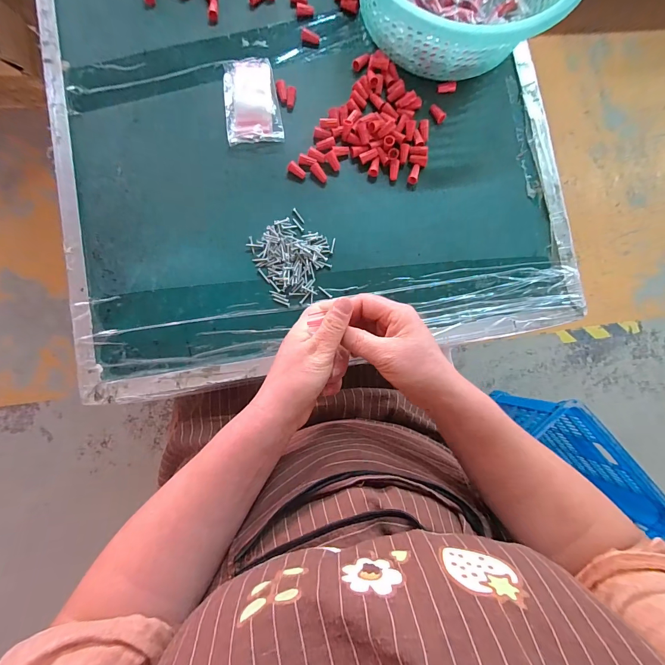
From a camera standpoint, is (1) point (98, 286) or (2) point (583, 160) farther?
(2) point (583, 160)

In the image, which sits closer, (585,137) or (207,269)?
(207,269)

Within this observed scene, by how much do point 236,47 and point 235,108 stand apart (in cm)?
9.1

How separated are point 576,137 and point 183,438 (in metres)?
1.683

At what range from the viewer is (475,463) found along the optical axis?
30.6 centimetres

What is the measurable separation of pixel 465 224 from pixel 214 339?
33.6 centimetres

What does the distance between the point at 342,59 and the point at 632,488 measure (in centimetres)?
120.4

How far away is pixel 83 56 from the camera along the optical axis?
0.419 metres

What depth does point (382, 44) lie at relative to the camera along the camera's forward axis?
0.415 meters

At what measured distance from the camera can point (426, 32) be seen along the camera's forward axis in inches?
14.26

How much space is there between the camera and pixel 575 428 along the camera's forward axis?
3.080 ft

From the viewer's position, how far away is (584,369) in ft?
4.042

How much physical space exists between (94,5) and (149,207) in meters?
0.277

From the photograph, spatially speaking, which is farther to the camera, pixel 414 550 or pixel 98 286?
pixel 98 286

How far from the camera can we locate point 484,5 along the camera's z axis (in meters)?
0.441

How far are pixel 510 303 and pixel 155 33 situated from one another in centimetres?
55.8

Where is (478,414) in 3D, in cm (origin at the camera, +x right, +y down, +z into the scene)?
(12.3, 6.9, 28.7)

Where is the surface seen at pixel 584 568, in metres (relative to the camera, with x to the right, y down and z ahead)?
(0.193, 0.181, 0.260)

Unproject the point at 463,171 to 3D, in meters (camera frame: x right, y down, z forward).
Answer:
(0.165, -0.203, 0.428)

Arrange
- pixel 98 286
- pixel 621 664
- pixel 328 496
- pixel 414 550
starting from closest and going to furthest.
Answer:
pixel 621 664
pixel 414 550
pixel 328 496
pixel 98 286

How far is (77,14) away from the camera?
424 millimetres

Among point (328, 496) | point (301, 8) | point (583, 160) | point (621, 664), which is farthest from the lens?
point (583, 160)

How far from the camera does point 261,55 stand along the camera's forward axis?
1.407ft
